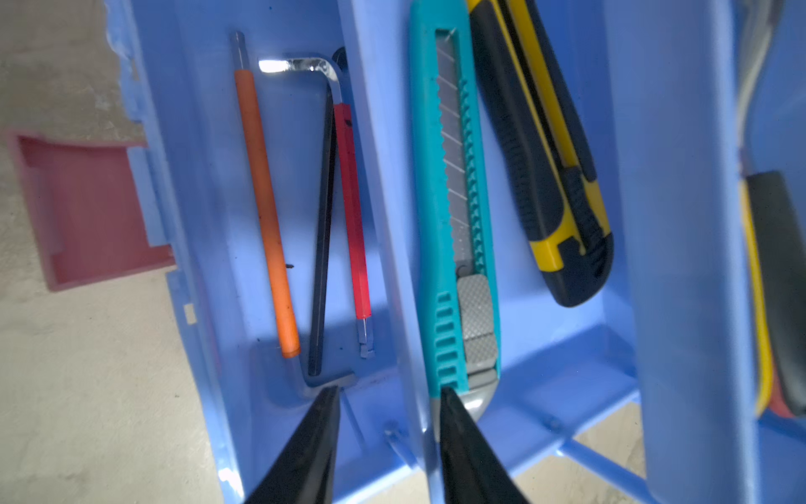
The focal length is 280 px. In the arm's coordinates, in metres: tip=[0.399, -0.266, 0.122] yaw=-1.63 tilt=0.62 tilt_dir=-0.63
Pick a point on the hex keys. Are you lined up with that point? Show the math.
Hex keys: at (323, 241)
Where the gripper would land if lowered vertically: (331, 335)
Error right in the image ≈ -0.008 m
Error up in the image ≈ 0.055 m
Image right, in the arm's axes = (cos(yaw), sin(yaw)) = (cos(-1.63), sin(-1.63)) = (-0.059, -0.998)
Image up, in the arm's axes = (-sin(yaw), cos(yaw)) = (0.998, -0.059)
Move = error right · image right + error up · image up = -0.008 · (-0.059, -0.998) + 0.055 · (0.998, -0.059) = (0.055, 0.005) m
New position = tip + move = (0.399, -0.266) + (0.055, 0.005) = (0.454, -0.261) m
Length of the move = √(0.055² + 0.005²) = 0.055 m
Lined up (within 0.02 m)? 0.055 ≥ 0.02, so no
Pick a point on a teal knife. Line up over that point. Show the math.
Teal knife: at (440, 219)
Where the gripper would land if lowered vertically: (331, 335)
Error right in the image ≈ 0.024 m
Error up in the image ≈ 0.059 m
Image right, in the arm's axes = (cos(yaw), sin(yaw)) = (cos(-1.63), sin(-1.63)) = (-0.059, -0.998)
Image up, in the arm's axes = (-sin(yaw), cos(yaw)) = (0.998, -0.059)
Move = error right · image right + error up · image up = 0.024 · (-0.059, -0.998) + 0.059 · (0.998, -0.059) = (0.057, -0.027) m
New position = tip + move = (0.399, -0.266) + (0.057, -0.027) = (0.456, -0.293) m
Length of the move = √(0.057² + (-0.027)²) = 0.063 m
Lined up already (within 0.02 m)? 0.063 ≥ 0.02, so no
